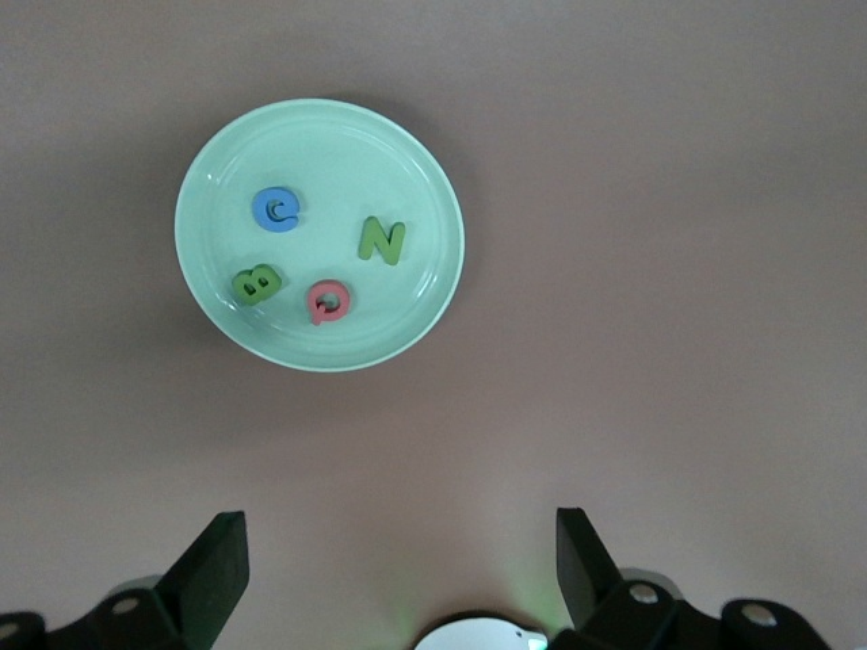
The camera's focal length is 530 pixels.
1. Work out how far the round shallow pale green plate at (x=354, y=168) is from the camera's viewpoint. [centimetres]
36 cm
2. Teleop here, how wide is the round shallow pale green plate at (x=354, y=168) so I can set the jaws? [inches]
8 in
